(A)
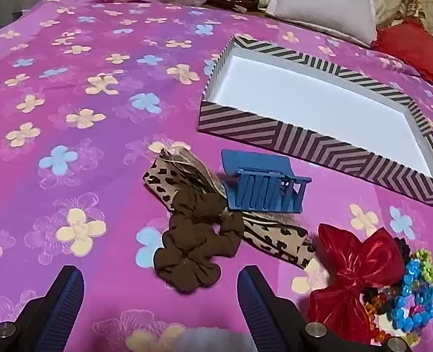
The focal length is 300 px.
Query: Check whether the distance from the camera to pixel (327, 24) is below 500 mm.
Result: No.
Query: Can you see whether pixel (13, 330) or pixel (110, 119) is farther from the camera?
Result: pixel (110, 119)
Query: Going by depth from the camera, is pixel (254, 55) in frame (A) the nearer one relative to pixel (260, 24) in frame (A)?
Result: Yes.
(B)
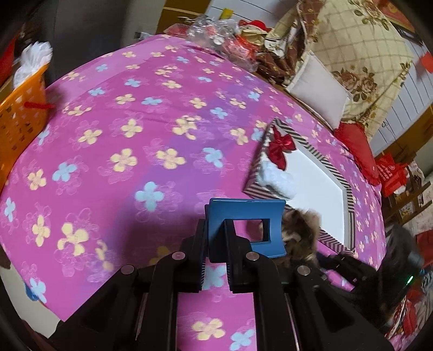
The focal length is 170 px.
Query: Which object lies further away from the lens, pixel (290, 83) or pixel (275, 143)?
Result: pixel (290, 83)
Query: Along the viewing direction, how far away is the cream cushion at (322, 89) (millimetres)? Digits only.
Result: 707
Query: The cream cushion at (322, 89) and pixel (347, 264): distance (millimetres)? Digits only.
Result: 954
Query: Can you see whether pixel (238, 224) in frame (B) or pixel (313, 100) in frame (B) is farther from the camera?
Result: pixel (313, 100) in frame (B)
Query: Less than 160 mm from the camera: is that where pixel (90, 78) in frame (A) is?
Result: No.
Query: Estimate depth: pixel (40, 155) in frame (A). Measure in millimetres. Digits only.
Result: 255
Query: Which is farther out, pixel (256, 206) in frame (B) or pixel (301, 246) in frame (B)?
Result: pixel (301, 246) in frame (B)
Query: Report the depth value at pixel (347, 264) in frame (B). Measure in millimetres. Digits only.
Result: 148
